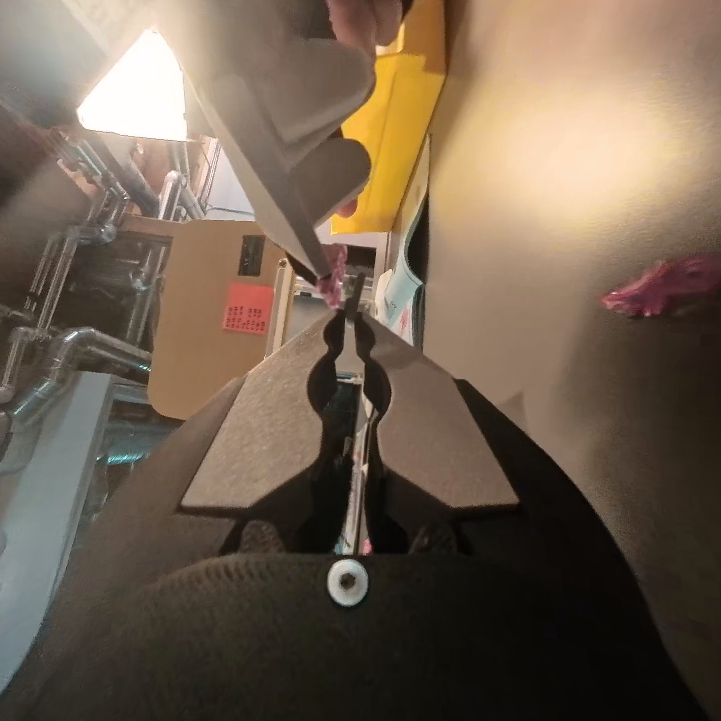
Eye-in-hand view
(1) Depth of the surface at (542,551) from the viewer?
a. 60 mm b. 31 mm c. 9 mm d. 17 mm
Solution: a. 60 mm
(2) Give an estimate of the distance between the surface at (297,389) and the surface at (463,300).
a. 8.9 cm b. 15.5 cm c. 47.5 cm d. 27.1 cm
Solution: b. 15.5 cm
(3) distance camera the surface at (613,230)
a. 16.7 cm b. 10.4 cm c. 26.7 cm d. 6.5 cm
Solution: b. 10.4 cm
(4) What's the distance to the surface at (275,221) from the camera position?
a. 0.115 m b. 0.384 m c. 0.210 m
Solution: a. 0.115 m
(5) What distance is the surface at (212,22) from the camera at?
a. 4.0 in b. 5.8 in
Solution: a. 4.0 in
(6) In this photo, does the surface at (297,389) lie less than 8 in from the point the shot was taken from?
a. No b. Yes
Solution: b. Yes
